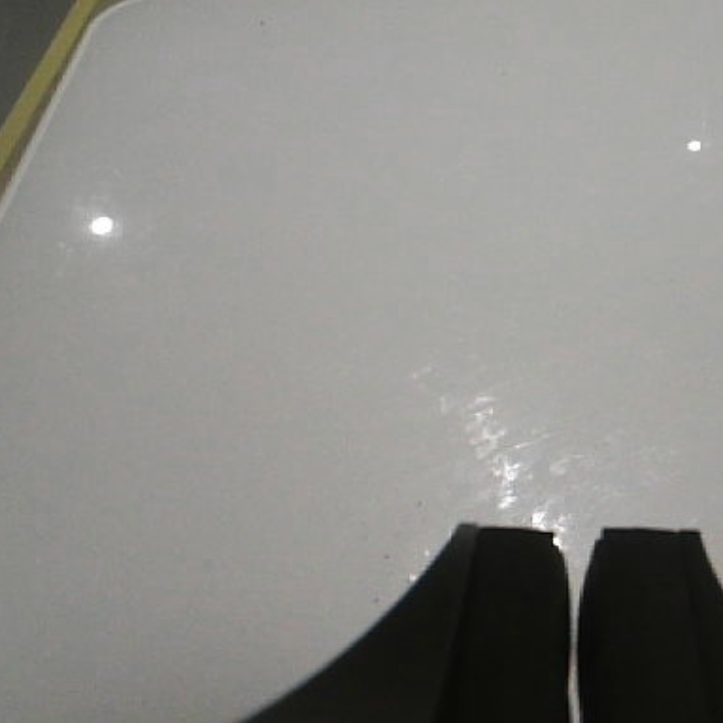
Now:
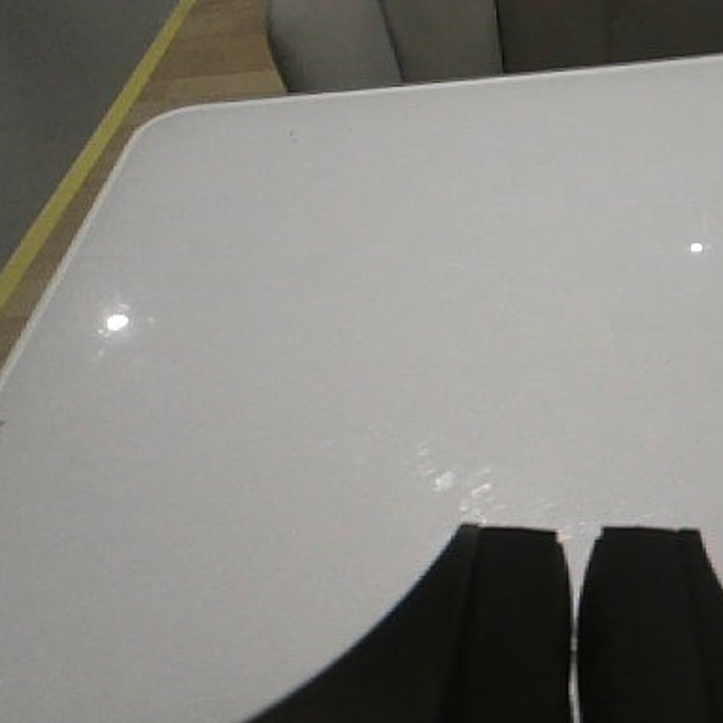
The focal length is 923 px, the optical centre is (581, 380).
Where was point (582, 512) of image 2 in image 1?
[582, 442]
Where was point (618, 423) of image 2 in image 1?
[619, 349]
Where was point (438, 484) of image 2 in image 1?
[432, 413]
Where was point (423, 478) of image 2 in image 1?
[417, 408]
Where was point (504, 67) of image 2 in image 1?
out of view
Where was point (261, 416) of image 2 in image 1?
[237, 339]
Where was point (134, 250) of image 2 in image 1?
[96, 154]
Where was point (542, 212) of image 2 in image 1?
[536, 113]
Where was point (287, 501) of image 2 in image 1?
[268, 432]
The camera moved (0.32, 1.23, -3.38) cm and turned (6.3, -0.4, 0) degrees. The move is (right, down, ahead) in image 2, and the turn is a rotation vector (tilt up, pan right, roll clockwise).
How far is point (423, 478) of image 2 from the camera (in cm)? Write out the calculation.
Same point in image 1: (417, 408)
Lens distortion: small
Without the rotation = (417, 408) rotated by (-6.3, 0.4, 0) degrees = (422, 510)
Parallax in y = 510 - 478 = 32 px
Pixels from centre = 510 - 380 = 130 px
Depth = (focal length * move down - pixels from centre * move ahead) / parallax = (923 * 1.23 - 130 * (-3.38)) / 32 = (1135.29 - (-439.4)) / 32 = 1574.69 / 32 = 49.2 cm
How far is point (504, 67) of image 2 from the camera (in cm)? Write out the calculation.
Same point in image 1: out of view, so can't triangulate
Depth ≈ 107.8 cm
